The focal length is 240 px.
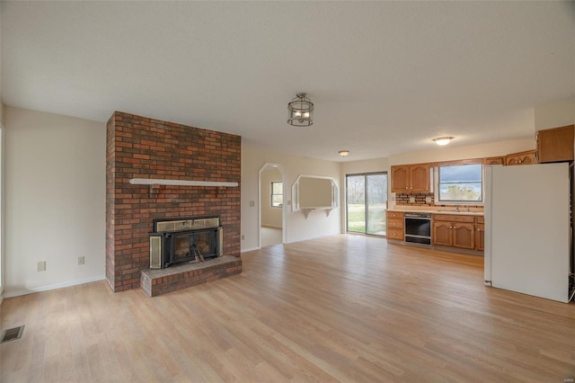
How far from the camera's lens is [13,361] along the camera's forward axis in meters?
2.00

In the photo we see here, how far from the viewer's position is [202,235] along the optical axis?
169 inches

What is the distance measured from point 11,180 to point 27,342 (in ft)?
7.21

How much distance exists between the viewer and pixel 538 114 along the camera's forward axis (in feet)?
10.9

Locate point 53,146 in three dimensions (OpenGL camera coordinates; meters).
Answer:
(-3.38, 0.66, -3.52)

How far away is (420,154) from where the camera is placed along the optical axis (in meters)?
6.59

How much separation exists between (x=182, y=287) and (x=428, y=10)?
13.3 feet

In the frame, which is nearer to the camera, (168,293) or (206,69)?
(206,69)

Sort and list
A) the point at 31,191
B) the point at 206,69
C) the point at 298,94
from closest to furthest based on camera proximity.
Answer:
the point at 206,69 → the point at 298,94 → the point at 31,191

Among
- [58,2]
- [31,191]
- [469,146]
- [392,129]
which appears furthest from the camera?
[469,146]

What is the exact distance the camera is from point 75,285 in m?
3.62

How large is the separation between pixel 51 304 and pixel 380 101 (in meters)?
4.82

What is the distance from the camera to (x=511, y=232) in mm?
3486

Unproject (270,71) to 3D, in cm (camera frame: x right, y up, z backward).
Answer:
(-16, 115, -234)

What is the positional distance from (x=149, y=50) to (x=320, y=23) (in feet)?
4.59

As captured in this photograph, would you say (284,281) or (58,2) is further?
(284,281)

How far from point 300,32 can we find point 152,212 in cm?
330

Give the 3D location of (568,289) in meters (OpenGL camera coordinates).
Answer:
(3.52, -1.23, -3.05)

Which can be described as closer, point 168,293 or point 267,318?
point 267,318

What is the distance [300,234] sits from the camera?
7.32 m

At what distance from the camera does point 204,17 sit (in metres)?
1.64

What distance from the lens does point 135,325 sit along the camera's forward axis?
2551mm

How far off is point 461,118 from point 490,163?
2.61 meters
